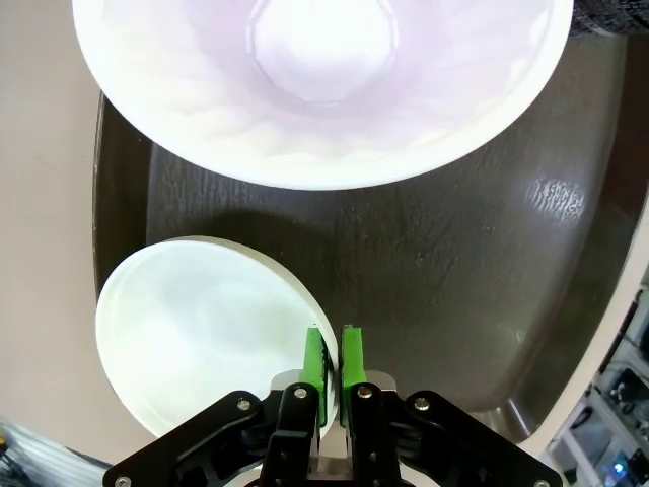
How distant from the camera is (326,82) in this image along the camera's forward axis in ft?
0.491

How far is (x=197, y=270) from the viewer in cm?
15.9

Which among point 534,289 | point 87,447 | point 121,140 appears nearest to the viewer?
point 121,140

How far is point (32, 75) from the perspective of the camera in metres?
0.145

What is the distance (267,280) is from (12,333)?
22.5 cm

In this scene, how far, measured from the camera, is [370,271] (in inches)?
7.39

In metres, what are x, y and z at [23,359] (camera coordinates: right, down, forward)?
(-0.241, 0.087, 0.213)

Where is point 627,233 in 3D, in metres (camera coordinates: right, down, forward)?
(0.177, -0.010, 0.163)

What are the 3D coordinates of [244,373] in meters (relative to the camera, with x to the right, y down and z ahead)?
(-0.042, 0.064, 0.181)

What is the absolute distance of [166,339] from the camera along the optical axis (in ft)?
0.547

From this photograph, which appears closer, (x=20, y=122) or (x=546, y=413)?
(x=20, y=122)

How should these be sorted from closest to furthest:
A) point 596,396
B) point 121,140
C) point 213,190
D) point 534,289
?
1. point 121,140
2. point 213,190
3. point 534,289
4. point 596,396

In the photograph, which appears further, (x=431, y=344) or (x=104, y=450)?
(x=104, y=450)

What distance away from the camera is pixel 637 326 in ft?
4.084

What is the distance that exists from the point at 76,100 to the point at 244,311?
0.146m

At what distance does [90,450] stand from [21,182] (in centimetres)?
24.0

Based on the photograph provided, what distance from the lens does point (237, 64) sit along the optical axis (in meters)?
0.133

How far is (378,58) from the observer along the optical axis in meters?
0.146

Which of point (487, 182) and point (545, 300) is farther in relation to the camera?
point (545, 300)

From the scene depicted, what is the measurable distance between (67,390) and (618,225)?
398 millimetres

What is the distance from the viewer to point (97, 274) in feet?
0.512

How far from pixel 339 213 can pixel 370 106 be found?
0.054 metres
